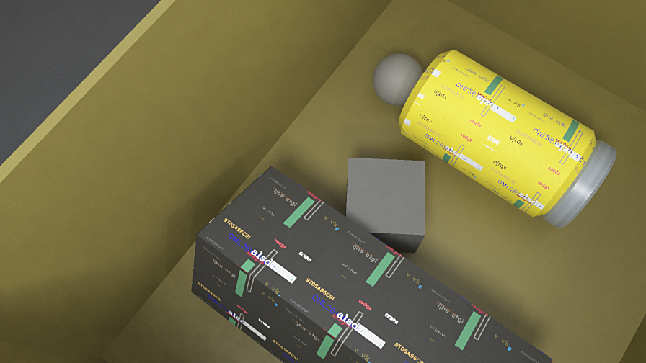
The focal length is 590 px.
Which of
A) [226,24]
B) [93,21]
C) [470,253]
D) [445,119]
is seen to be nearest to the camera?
[226,24]

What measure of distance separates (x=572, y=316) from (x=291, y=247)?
210 mm

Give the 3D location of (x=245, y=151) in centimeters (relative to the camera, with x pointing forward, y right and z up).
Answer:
(41.7, -5.5, 2.1)

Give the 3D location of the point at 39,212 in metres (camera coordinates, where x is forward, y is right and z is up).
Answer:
(0.253, -0.122, -0.013)

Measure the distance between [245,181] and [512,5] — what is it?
0.250 meters

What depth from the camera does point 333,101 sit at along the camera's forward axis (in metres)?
0.473

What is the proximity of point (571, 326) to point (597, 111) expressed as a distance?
171 mm

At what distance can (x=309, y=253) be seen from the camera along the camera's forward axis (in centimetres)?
35.0

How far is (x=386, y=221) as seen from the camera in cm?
38.5

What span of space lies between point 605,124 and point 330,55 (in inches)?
8.72

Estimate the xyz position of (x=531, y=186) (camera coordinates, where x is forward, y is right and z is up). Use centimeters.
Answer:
(38.8, 13.7, -0.4)

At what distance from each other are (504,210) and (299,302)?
19.1 centimetres

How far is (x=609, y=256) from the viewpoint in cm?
42.7

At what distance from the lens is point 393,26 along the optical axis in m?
0.496

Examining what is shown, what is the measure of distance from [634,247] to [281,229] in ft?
0.859

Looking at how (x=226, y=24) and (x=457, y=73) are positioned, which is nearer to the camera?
(x=226, y=24)

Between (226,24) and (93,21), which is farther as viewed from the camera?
(93,21)

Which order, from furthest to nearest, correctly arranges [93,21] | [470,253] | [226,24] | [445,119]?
[93,21] → [470,253] → [445,119] → [226,24]

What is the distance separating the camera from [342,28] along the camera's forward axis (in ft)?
1.442

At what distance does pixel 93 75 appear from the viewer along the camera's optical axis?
0.237m

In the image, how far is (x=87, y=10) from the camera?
51.1cm

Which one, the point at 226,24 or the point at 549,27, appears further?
the point at 549,27

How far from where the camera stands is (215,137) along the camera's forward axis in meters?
0.360
